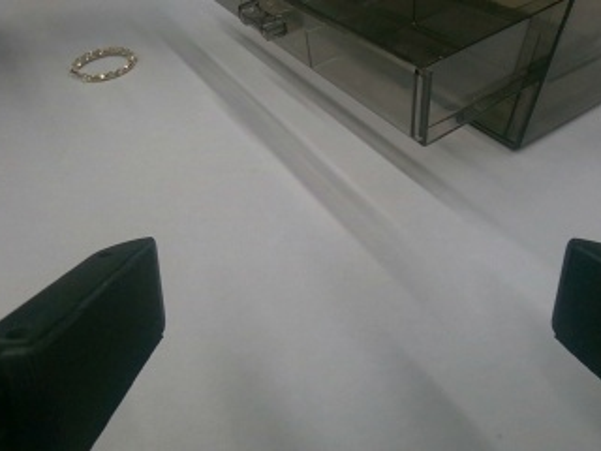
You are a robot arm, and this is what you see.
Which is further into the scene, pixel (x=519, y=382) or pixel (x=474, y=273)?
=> pixel (x=474, y=273)
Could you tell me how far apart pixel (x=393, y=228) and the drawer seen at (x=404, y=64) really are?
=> 6.4 cm
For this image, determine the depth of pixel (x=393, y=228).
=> 16.8 cm
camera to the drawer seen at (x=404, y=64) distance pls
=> 13.6 cm
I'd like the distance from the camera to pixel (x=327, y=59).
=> 17.9 cm
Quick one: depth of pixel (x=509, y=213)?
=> 16.9 cm
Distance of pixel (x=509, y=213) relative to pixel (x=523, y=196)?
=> 1.3 cm
